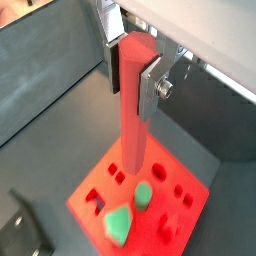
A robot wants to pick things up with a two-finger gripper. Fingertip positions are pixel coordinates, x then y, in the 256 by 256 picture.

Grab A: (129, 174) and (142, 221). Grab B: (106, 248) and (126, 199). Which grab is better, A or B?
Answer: B

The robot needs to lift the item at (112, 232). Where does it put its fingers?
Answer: [[100, 233], [137, 223]]

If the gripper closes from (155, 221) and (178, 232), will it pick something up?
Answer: Yes

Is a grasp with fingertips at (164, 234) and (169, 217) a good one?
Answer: No

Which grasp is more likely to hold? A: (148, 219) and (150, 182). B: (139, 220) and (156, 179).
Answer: A

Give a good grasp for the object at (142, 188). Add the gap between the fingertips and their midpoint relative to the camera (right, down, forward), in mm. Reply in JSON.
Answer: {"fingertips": [[129, 191], [154, 205]], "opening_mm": 54, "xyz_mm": [35, 111, 328]}

